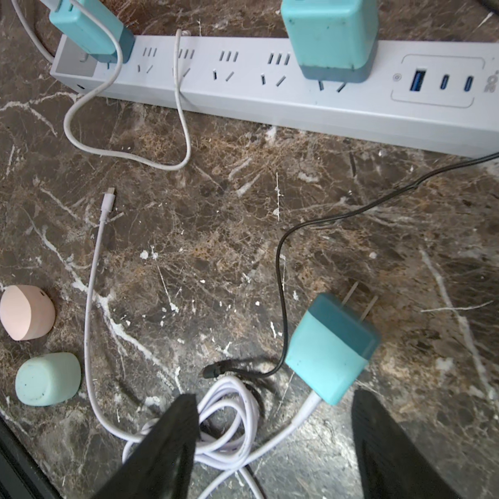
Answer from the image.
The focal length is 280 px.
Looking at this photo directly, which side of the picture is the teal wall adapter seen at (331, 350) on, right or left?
right
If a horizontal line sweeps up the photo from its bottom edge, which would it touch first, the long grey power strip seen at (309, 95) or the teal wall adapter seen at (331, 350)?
the teal wall adapter
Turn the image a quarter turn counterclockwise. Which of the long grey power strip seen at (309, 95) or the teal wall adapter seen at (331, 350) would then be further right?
the teal wall adapter
